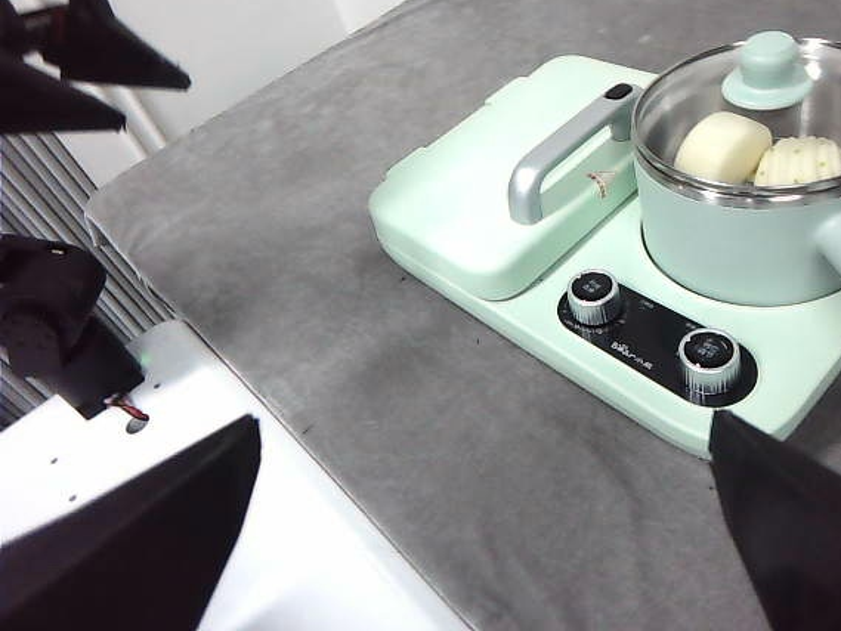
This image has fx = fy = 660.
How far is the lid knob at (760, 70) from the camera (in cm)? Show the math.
Physical size ≈ 4.2 cm
Edge pixels: (748, 38), (775, 108)
Size in the image = sqrt((775 - 748)^2 + (108 - 38)^2) = 75 px
Depth = focal length * physical size / size in the image = 660 * 4.2 / 75 = 37.0 cm
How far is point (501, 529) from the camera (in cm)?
40.8
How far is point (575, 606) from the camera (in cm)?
36.8
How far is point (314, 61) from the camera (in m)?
0.96
